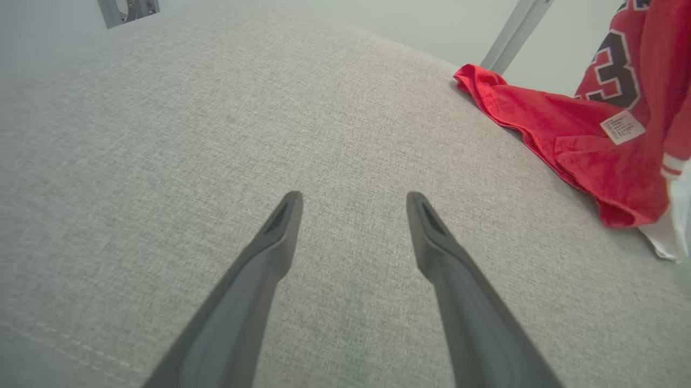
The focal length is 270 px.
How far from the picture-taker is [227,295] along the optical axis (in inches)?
2.51

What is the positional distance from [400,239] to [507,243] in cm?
7.9

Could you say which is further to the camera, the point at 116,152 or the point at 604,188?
the point at 604,188

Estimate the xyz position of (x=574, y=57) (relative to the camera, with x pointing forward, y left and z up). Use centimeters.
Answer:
(62.0, -56.4, 31.6)

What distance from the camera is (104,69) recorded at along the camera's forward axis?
20.0cm

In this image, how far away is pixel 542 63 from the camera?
0.647 metres

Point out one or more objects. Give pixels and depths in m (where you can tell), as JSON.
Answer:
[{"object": "jersey", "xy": [583, 140], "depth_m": 0.229}, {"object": "small white care label", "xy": [622, 127]}]

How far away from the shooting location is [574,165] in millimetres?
229

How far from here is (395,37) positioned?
0.680 m

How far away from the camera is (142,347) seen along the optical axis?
0.115 m

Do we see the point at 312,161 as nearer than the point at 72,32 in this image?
Yes

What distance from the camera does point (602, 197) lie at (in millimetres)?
214

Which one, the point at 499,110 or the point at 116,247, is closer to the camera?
the point at 116,247

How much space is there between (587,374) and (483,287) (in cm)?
15.6

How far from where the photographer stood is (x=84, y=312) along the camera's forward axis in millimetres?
116

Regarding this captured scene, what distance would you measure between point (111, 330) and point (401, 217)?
164 millimetres

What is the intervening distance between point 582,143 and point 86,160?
1.238ft

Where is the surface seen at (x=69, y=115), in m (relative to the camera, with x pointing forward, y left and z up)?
(0.166, 0.184, 0.048)
